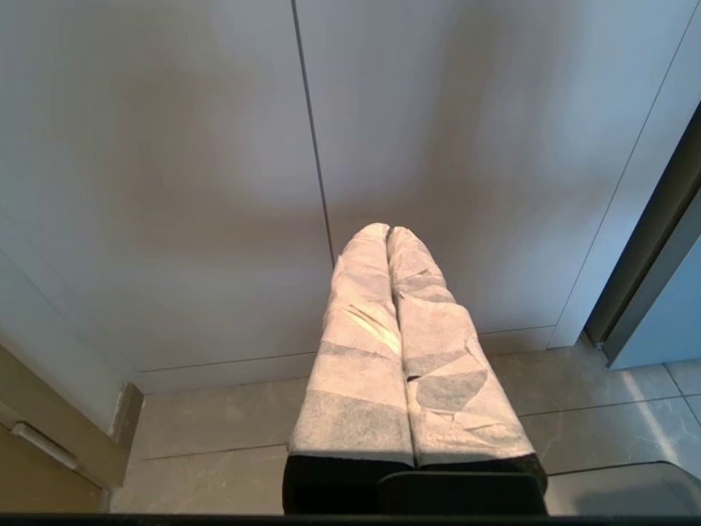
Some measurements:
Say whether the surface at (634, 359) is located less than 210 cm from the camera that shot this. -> yes
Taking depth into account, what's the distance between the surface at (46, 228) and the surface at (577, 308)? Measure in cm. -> 98.1
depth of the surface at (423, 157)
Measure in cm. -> 67.7
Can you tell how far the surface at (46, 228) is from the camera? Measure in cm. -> 66.3
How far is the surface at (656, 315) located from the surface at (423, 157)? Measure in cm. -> 58.8
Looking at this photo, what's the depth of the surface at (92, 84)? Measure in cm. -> 53.1
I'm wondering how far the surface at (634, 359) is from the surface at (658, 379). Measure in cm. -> 9.3
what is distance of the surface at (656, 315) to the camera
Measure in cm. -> 91.8
